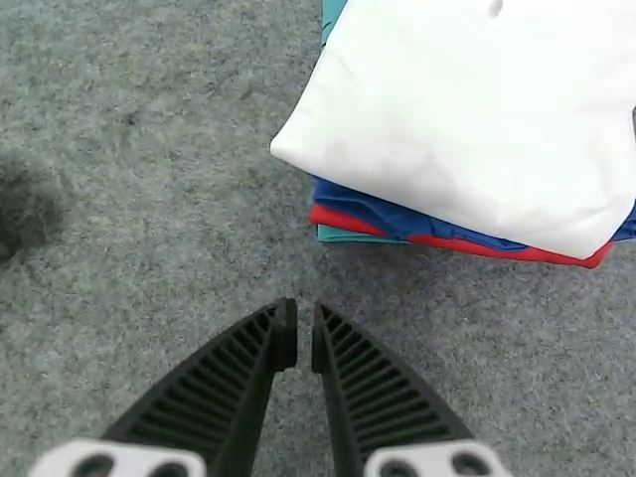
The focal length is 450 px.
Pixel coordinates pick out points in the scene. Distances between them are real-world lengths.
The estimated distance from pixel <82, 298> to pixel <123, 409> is 2.3 inches.
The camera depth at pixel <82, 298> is 8.6 inches.
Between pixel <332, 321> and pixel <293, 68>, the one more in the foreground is pixel <332, 321>.
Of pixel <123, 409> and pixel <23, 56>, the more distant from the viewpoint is pixel <23, 56>.
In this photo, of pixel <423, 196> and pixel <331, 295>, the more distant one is pixel <331, 295>.
